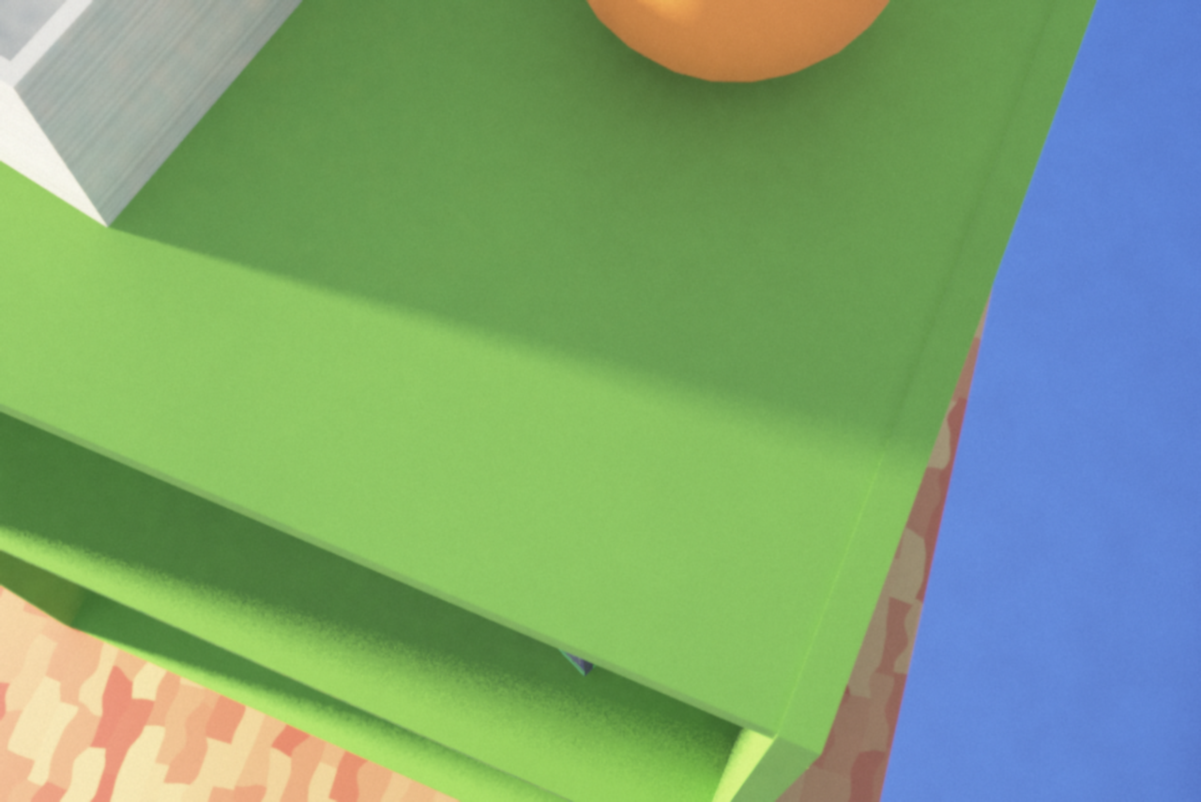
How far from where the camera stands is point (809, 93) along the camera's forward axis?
26.9cm

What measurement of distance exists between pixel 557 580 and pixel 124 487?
0.321m

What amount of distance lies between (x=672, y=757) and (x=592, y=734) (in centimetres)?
2.7

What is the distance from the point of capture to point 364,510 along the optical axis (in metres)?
0.241

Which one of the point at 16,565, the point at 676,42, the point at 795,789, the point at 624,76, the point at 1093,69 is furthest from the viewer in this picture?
the point at 1093,69

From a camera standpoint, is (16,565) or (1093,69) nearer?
(16,565)

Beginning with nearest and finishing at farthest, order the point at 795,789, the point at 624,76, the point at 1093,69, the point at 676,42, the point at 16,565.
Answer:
the point at 676,42
the point at 624,76
the point at 16,565
the point at 795,789
the point at 1093,69

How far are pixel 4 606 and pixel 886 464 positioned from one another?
64.7 cm

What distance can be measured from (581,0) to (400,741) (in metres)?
0.533

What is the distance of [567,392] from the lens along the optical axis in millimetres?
248

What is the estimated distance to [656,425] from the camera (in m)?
0.246

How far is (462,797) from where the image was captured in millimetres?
730

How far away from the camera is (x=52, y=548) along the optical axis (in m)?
0.508

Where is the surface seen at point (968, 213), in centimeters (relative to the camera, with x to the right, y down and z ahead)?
(6.5, -3.3, 26.0)

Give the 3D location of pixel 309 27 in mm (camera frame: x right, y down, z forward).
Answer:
(-54, -69, 275)

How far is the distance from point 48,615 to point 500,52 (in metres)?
0.567

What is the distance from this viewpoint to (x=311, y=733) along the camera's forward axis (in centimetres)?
74.2

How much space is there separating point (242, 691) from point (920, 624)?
3.004 ft

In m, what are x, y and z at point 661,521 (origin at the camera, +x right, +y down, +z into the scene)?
(0.010, 0.020, 0.240)

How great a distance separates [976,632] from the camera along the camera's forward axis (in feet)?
4.933

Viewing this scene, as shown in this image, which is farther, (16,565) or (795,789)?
(795,789)

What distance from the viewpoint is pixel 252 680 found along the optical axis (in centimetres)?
75.1

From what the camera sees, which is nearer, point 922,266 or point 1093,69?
point 922,266
